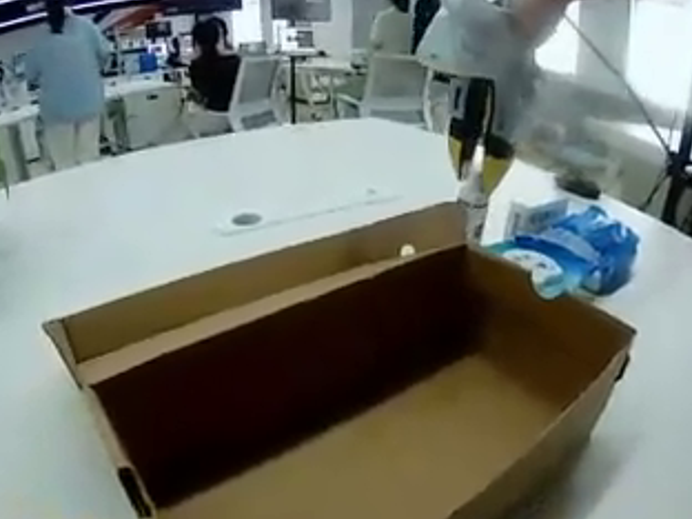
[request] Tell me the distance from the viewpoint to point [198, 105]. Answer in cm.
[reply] 273.0 cm or so.
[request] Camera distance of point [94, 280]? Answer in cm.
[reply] Around 47.1 cm.
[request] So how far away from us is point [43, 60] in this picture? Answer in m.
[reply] Point [43, 60] sits about 2.055 m away.
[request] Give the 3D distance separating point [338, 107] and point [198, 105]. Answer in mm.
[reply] Looks like 987 mm.
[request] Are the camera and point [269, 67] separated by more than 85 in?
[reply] yep
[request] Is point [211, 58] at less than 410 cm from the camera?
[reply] yep
